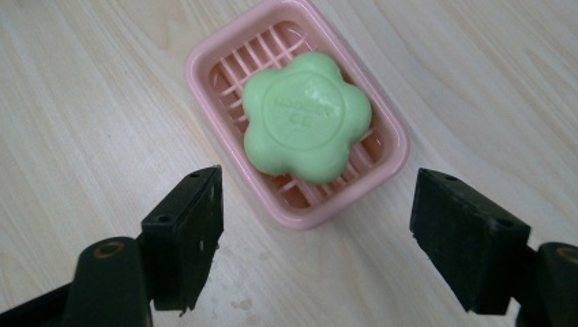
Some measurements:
1. Is the pale green flower-shaped soap wider than 3 cm across? Answer yes or no.
Yes
2. As the frame is displayed, does the pink slatted soap dish near x=281, y=30 sit down or up from the pale green flower-shaped soap?
up
